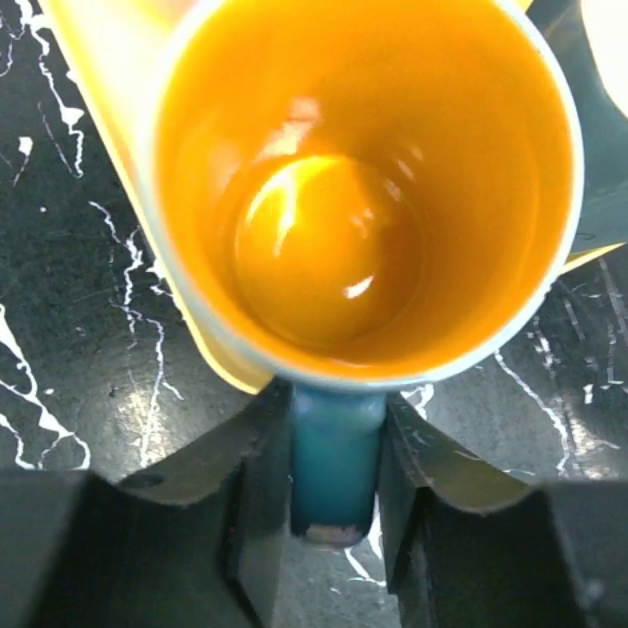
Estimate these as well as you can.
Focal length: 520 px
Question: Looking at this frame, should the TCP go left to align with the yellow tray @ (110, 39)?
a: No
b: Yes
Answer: b

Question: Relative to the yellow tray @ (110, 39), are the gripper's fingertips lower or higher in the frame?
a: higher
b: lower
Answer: b

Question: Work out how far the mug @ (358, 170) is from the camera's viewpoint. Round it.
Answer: 6 inches

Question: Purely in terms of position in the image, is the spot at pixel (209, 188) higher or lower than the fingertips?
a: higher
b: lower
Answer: a

